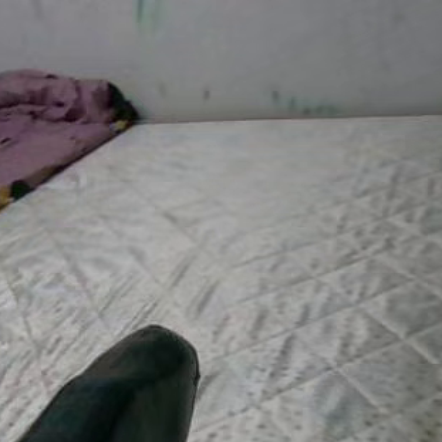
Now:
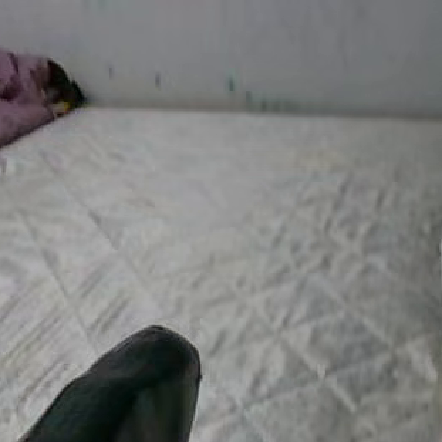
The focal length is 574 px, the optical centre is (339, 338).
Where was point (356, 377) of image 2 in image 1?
[433, 337]
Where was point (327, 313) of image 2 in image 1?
[398, 285]
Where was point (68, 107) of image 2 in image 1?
[125, 125]
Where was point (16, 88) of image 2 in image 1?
[79, 110]
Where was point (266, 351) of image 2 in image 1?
[349, 319]
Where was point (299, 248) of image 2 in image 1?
[362, 232]
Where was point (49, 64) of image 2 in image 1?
[108, 86]
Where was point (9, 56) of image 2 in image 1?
[71, 81]
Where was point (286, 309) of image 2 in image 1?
[360, 284]
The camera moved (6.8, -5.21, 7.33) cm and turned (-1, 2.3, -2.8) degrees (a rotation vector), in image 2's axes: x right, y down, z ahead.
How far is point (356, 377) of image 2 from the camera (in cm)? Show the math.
Match in image 1: (433, 337)
Lens distortion: small
With the camera's turn undone = (433, 337) rotated by (1, -2.3, 2.8) degrees = (410, 331)
Parallax in x = 410 - 356 = 54 px
Pixels from centre = 410 - 339 = 71 px
Depth = (focal length * move right - pixels from centre * move ahead) / parallax = (574 * 6.8 - 71 * 7.33) / 54 = (3903.2 - 520.43) / 54 = 3382.77 / 54 = 62.6 cm
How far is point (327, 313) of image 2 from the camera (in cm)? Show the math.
Match in image 1: (398, 285)
Lens distortion: small
With the camera's turn undone = (398, 285) rotated by (1, -2.3, 2.8) degrees = (378, 277)
Parallax in x = 378 - 327 = 51 px
Pixels from centre = 378 - 339 = 39 px
Depth = (focal length * move right - pixels from centre * move ahead) / parallax = (574 * 6.8 - 39 * 7.33) / 51 = (3903.2 - 285.87) / 51 = 3617.33 / 51 = 70.9 cm
